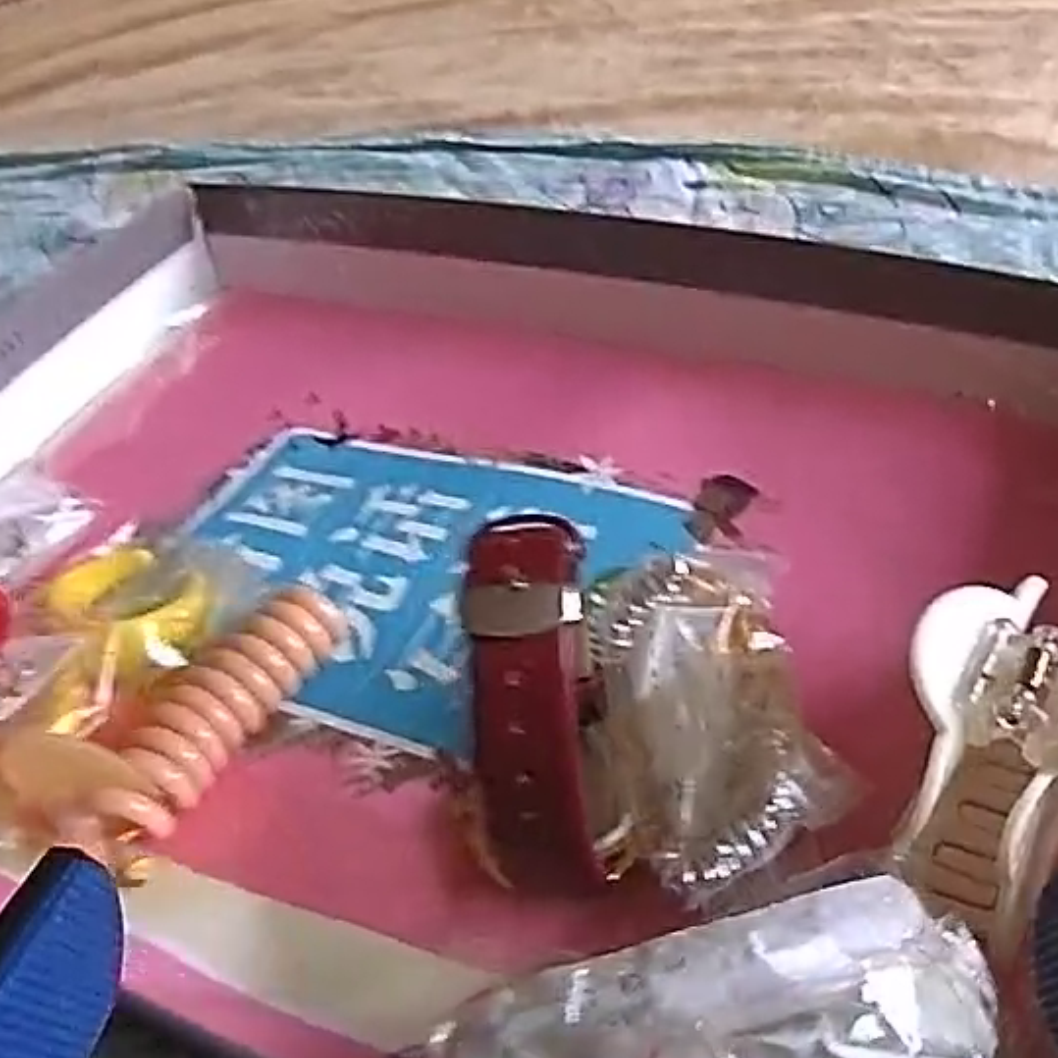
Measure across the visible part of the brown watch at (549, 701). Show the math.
True size ≈ 1.7 cm
Edge pixels: (472, 709), (597, 697)
Size in the image = sqrt((597 - 472)^2 + (709 - 697)^2) = 126 px
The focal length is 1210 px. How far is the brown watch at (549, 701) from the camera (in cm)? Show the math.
Depth = focal length * true size / size in the image = 1210 * 1.7 / 126 = 16.3 cm
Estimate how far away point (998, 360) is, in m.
0.282
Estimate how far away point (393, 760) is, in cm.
22.6
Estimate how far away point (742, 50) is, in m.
0.504
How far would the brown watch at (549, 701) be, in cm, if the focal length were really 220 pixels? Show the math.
Depth = focal length * true size / size in the image = 220 * 1.7 / 126 = 3.0 cm
